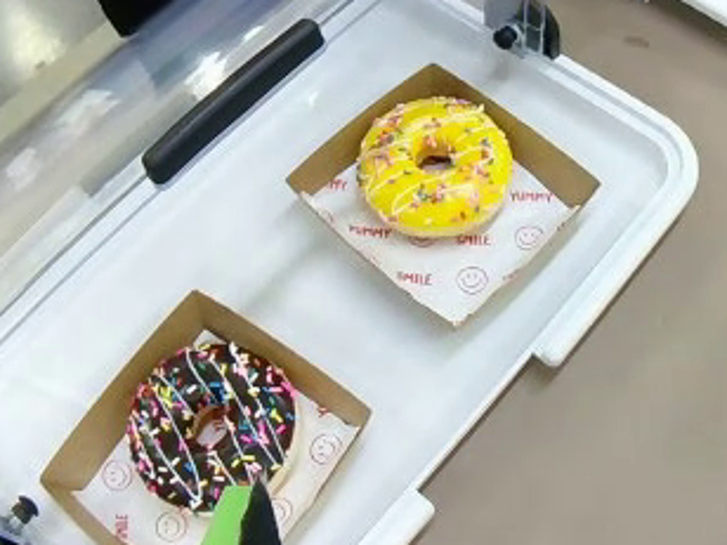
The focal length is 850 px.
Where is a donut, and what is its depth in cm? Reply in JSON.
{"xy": [435, 159], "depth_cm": 51.7}
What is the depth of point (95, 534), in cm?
39.6
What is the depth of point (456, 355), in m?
0.48
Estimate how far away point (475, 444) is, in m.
0.46
